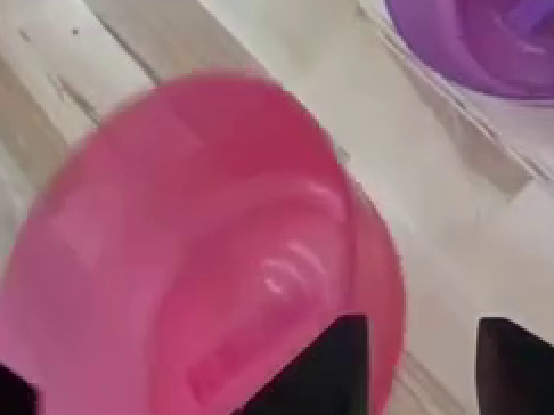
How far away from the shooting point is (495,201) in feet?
0.916

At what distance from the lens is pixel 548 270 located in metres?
0.264

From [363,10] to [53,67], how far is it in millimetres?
182

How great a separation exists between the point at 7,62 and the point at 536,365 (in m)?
0.409

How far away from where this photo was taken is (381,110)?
31.2 cm

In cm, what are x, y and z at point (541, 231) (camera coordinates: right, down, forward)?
(10.0, 0.9, 26.8)

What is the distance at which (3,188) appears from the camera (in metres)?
0.419

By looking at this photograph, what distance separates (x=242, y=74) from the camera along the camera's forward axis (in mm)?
351

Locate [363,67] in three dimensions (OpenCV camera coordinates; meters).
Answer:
(0.038, -0.060, 0.320)

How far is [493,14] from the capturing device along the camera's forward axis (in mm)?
291

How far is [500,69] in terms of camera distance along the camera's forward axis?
0.284 metres

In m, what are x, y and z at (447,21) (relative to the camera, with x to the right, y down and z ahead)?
(0.070, -0.076, 0.299)

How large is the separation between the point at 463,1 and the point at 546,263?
112 millimetres

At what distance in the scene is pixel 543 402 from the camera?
7.4cm

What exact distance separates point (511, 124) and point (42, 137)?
252 mm

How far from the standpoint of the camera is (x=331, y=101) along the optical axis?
1.066 feet

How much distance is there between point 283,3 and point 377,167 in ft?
0.313
